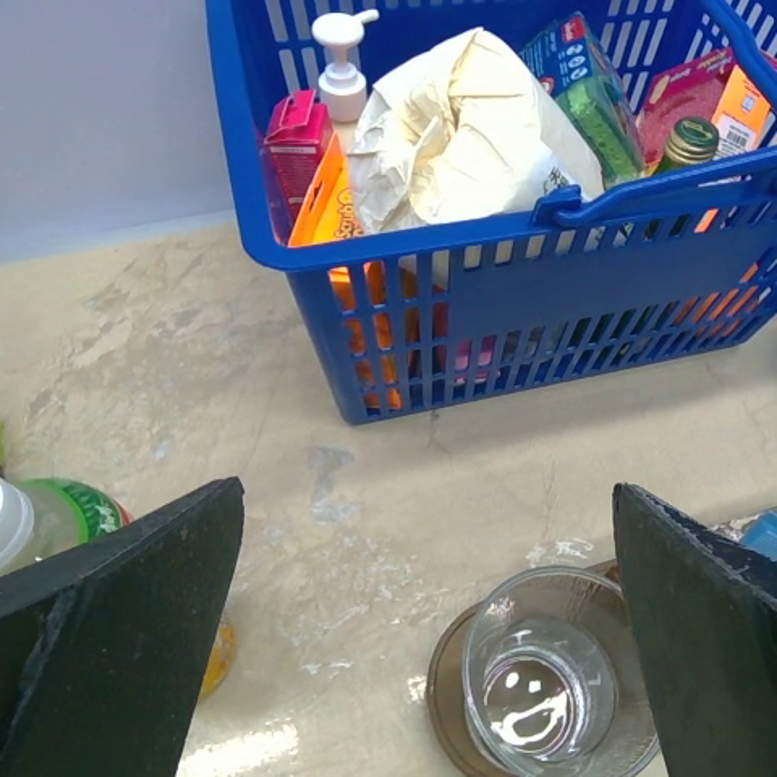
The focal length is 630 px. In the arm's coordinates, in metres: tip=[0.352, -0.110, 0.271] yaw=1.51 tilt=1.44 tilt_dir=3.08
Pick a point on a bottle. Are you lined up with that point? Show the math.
Bottle: pixel (337, 31)
Going straight down, the gripper lands at: (421, 687)
Gap right in the picture ≈ -0.061 m
Gap up in the picture ≈ 0.322 m
Picture right, in the arm's axes = (cos(yaw), sin(yaw)) = (cos(1.51), sin(1.51)) = (0.061, 0.998)
Picture up, in the arm's axes = (-sin(yaw), cos(yaw)) = (-0.998, 0.061)
Move = gap right × picture right + gap up × picture up = -0.061 × (0.061, 0.998) + 0.322 × (-0.998, 0.061) = (-0.325, -0.041) m
New position = tip + move = (0.352, -0.110) + (-0.325, -0.041) = (0.027, -0.151) m
Length of the move = √((-0.325)² + (-0.041)²) = 0.328 m
Lined up (within 0.02 m)? 0.328 ≥ 0.02, so no
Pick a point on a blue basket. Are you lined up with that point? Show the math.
Blue basket: pixel (570, 290)
Going straight down, the gripper lands at: (421, 687)
Gap right in the picture ≈ 0.078 m
Gap up in the picture ≈ 0.185 m
Picture right, in the arm's axes = (cos(yaw), sin(yaw)) = (cos(1.51), sin(1.51)) = (0.061, 0.998)
Picture up, in the arm's axes = (-sin(yaw), cos(yaw)) = (-0.998, 0.061)
Move = gap right × picture right + gap up × picture up = 0.078 × (0.061, 0.998) + 0.185 × (-0.998, 0.061) = (-0.180, 0.089) m
New position = tip + move = (0.352, -0.110) + (-0.180, 0.089) = (0.172, -0.021) m
Length of the move = √((-0.180)² + 0.089²) = 0.201 m
Lined up (within 0.02 m)? 0.201 ≥ 0.02, so no
